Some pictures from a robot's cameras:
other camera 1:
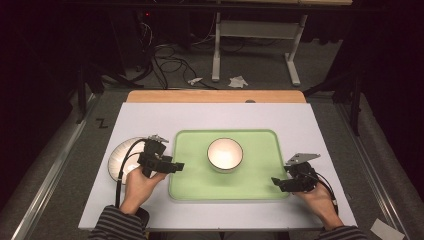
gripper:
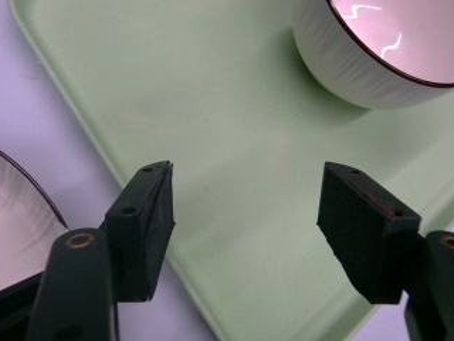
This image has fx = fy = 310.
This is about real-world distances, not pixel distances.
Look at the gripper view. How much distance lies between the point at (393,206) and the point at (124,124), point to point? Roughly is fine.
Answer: 19 cm
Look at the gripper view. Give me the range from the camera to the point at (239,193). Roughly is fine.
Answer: 24 cm
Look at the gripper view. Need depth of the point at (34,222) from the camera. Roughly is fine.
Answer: 17 cm
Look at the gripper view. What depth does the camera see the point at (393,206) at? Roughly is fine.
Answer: 8 cm
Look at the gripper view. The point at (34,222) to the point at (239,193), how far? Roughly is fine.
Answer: 14 cm
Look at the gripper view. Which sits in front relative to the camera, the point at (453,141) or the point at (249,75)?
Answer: the point at (249,75)
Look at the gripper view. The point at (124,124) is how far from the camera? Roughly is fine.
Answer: 22 cm
